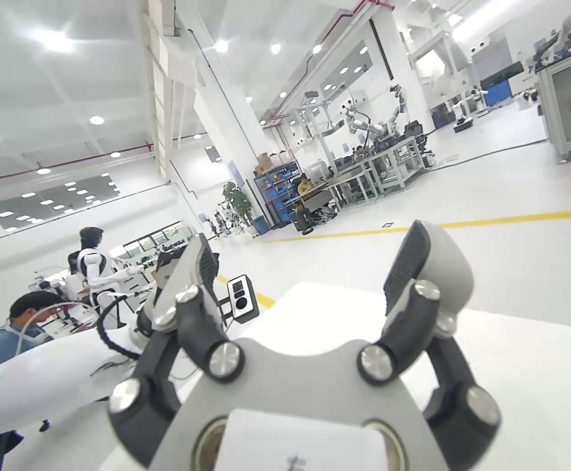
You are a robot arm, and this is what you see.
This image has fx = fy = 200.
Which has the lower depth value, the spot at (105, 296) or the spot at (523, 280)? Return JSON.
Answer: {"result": "spot at (523, 280)"}
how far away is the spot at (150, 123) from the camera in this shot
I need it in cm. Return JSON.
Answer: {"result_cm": 579}
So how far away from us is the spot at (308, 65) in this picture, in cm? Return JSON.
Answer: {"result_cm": 614}
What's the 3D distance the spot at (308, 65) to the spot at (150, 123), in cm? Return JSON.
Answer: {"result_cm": 502}
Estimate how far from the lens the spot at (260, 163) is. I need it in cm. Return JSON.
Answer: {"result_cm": 497}
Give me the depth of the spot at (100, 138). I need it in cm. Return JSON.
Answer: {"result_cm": 530}
